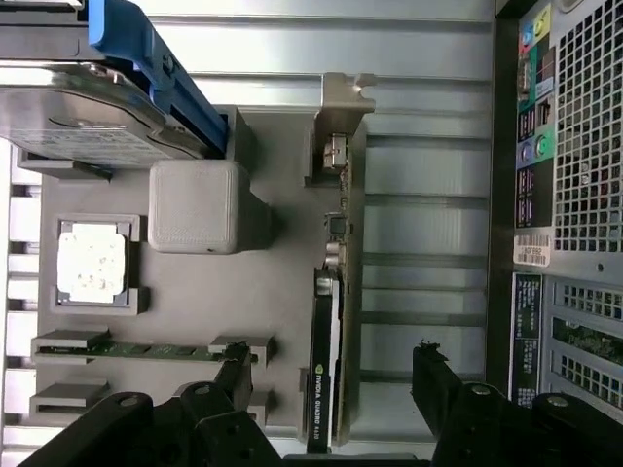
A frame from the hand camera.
[request] Work out how much farther the surface at column 121, row 214 lies from the camera than the surface at column 176, row 137 does.
a. 12.1 centimeters b. 7.4 centimeters
[reply] b
[request] Along the viewing direction, how far away is the tray near column 264, row 303?
a. 7.2 centimeters b. 25.6 centimeters c. 3.9 centimeters d. 13.6 centimeters
[reply] b
[request] how far is it the tray near column 264, row 303 to the surface at column 121, row 214
a. 62.0 centimeters b. 34.8 centimeters c. 19.5 centimeters d. 10.9 centimeters
[reply] d
[request] From where this photo was taken, how far away is the surface at column 60, row 176?
a. 2.3 centimeters b. 5.1 centimeters c. 11.2 centimeters d. 24.5 centimeters
[reply] d
[request] Please tell me the depth of the surface at column 280, row 67 as seen from the camera.
a. 26.1 centimeters b. 13.1 centimeters c. 52.0 centimeters
[reply] a
[request] What is the distance between the camera and the surface at column 468, row 311?
a. 79.6 centimeters b. 45.1 centimeters c. 25.6 centimeters
[reply] c
[request] how about the surface at column 388, row 430, is it farther than 40 centimeters from the camera
a. No b. Yes
[reply] a
